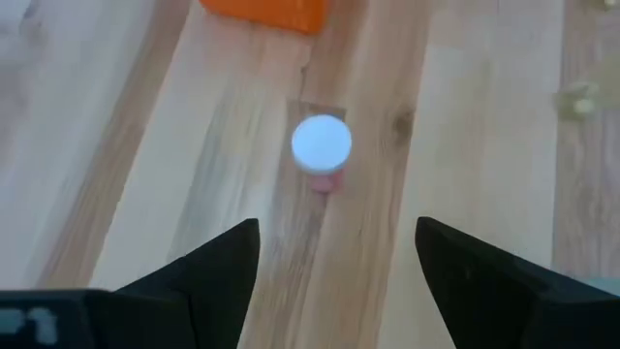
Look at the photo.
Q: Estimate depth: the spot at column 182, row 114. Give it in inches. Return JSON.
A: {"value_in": 8.4}
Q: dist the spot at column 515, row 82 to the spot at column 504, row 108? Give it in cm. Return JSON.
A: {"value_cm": 2.0}
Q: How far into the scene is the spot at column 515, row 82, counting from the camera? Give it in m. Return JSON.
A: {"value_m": 0.204}
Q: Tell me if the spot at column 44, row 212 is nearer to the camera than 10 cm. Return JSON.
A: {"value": false}
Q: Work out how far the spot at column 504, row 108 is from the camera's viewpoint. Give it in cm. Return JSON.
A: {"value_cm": 20.0}
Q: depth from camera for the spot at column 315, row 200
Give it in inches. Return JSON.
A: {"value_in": 7.6}
